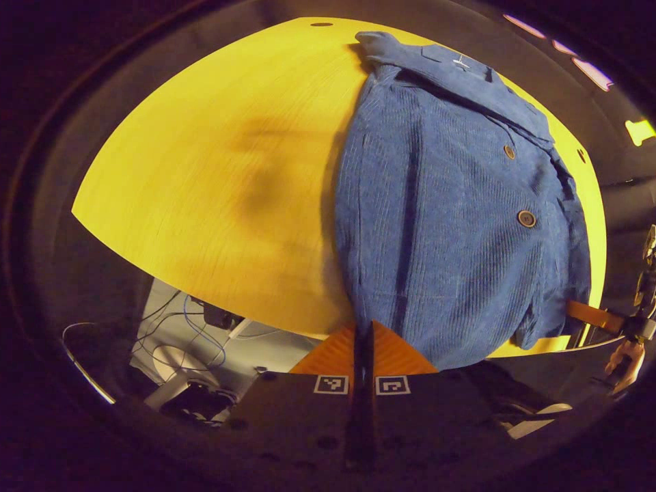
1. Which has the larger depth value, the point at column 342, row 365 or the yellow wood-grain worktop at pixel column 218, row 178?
The yellow wood-grain worktop at pixel column 218, row 178.
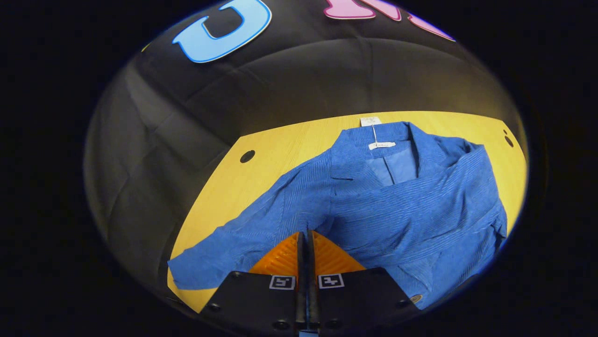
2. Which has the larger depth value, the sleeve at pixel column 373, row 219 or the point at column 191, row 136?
The point at column 191, row 136.
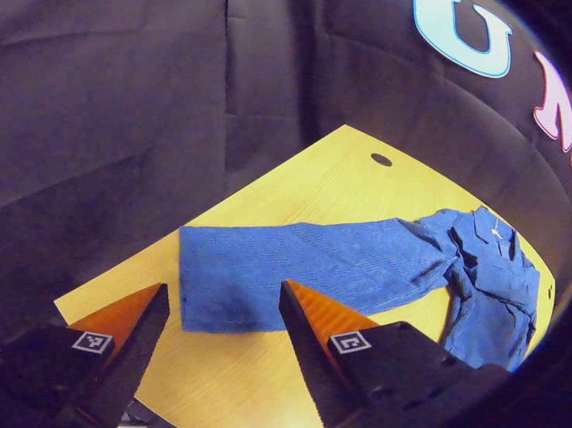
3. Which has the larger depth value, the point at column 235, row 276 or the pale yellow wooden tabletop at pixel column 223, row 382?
The point at column 235, row 276.
